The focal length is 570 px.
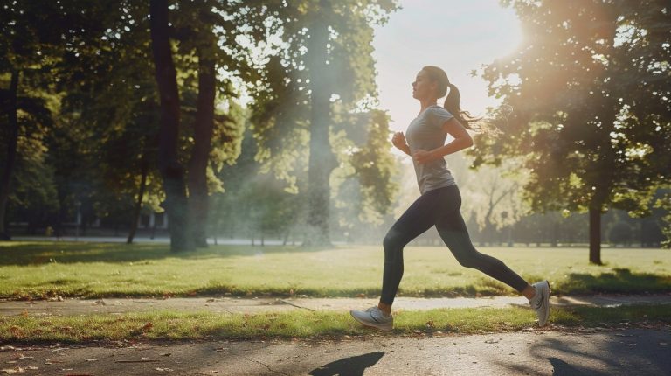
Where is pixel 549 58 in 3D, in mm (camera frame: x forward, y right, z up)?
(16125, 6087, 3682)

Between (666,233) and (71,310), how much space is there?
18.8 meters

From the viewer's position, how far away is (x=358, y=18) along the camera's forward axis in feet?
88.0

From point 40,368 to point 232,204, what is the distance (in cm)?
5065

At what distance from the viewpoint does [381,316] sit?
4957 millimetres

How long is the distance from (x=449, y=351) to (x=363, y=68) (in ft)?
81.6

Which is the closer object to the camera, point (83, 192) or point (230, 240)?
point (83, 192)

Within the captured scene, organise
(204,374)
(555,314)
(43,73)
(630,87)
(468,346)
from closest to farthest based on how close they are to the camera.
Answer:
(204,374), (468,346), (555,314), (630,87), (43,73)

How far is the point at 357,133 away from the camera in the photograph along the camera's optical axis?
37.7 meters

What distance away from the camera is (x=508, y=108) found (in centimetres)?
548

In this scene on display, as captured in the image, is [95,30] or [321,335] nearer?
[321,335]

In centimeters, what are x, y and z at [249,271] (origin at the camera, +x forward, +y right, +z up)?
(1273, -193, -187)

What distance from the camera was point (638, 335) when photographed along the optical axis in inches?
218

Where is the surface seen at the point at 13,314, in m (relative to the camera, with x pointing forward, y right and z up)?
(6.17, -3.50, -1.37)

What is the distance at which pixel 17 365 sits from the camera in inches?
155

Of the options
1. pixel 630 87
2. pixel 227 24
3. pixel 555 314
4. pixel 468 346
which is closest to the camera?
pixel 468 346

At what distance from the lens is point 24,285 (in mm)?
9047

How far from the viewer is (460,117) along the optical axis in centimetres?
538

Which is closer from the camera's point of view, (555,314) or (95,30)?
(555,314)

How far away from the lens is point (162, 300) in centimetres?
803

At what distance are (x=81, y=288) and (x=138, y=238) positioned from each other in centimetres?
6257

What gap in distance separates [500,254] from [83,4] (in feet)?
73.1

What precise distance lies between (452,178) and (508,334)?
172cm
